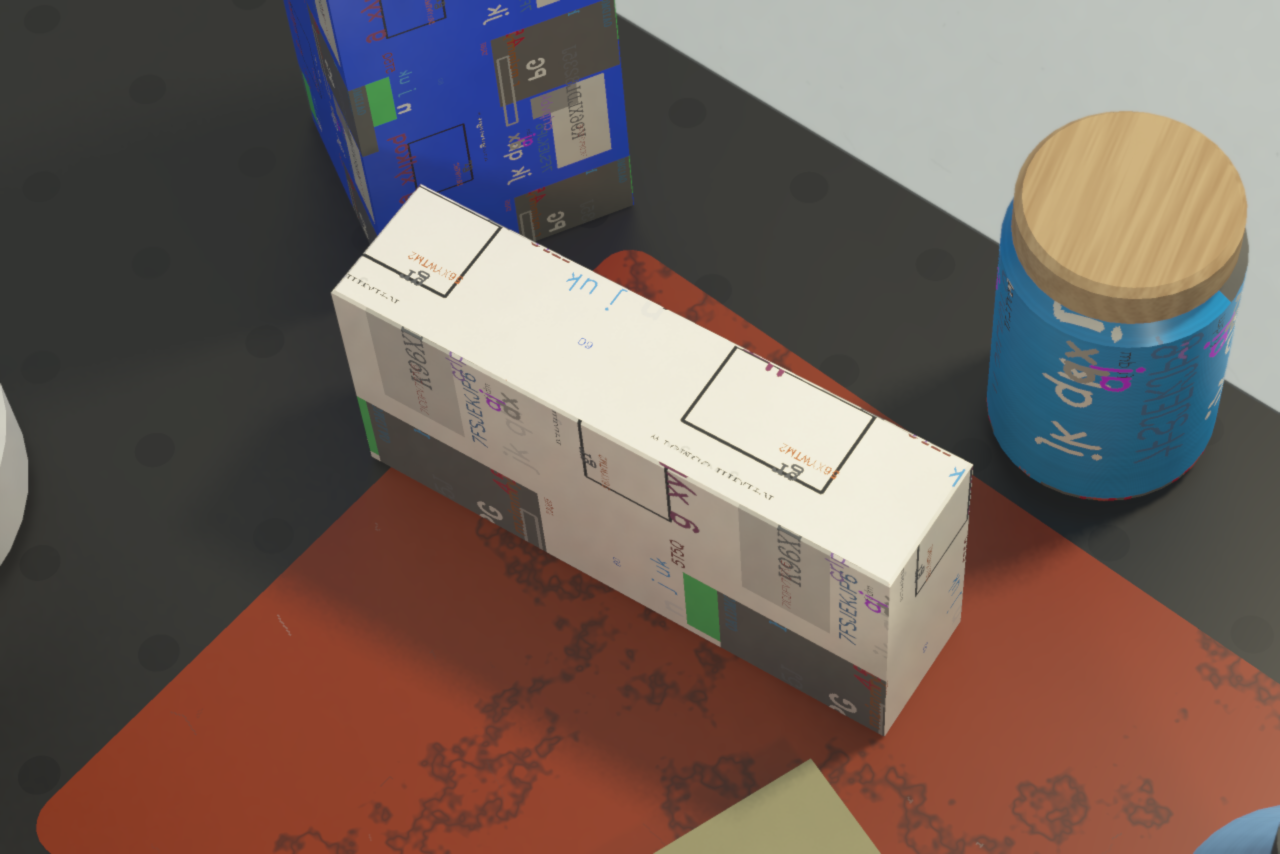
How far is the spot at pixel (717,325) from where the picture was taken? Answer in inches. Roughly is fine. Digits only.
34
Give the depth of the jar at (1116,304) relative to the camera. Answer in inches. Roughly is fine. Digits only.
29
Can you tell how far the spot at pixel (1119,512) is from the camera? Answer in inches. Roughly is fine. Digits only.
32
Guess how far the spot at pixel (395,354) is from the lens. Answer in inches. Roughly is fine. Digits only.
31
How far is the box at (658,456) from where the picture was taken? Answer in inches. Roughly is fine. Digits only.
29
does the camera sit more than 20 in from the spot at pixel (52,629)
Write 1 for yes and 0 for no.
1
